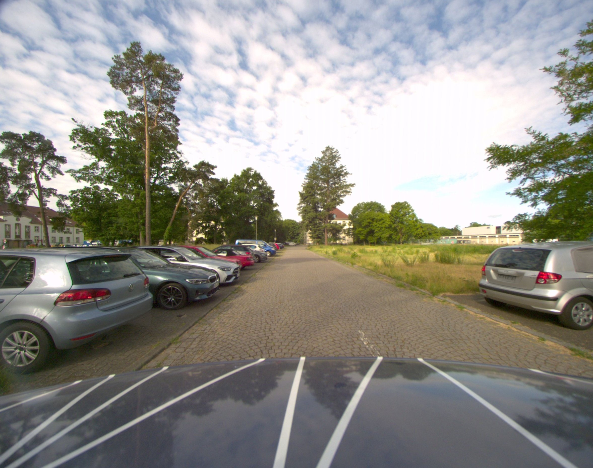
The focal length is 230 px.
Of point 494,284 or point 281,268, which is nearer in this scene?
point 494,284

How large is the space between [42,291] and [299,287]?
21.4ft

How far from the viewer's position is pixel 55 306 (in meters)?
2.82

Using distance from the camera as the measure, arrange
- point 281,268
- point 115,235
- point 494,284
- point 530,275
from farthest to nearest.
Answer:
point 115,235, point 281,268, point 494,284, point 530,275

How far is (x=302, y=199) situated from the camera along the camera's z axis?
7531 cm

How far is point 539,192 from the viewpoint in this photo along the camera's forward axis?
20.0ft

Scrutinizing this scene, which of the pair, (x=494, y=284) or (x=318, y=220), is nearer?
(x=494, y=284)

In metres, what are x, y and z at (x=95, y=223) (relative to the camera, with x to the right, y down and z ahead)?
(-53.31, -2.75, 62.76)

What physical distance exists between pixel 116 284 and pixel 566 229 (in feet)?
41.7

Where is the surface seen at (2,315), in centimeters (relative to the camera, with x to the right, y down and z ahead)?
(-337, 94, 270)

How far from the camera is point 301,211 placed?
67517 millimetres

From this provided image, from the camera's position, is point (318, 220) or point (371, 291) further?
point (318, 220)

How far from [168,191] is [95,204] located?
2938cm

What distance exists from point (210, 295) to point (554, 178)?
1080 cm

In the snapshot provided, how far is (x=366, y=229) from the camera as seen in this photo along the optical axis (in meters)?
70.7

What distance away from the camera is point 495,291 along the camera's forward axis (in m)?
4.60

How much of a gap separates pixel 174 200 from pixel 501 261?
57639 millimetres

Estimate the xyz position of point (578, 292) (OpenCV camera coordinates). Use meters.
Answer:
(4.67, 0.97, 3.61)

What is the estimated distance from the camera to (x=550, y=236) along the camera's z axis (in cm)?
719

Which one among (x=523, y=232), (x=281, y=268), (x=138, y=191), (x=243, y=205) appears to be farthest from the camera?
(x=243, y=205)

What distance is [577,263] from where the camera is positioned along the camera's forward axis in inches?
150

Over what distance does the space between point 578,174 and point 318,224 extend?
198ft

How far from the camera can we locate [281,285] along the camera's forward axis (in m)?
8.99
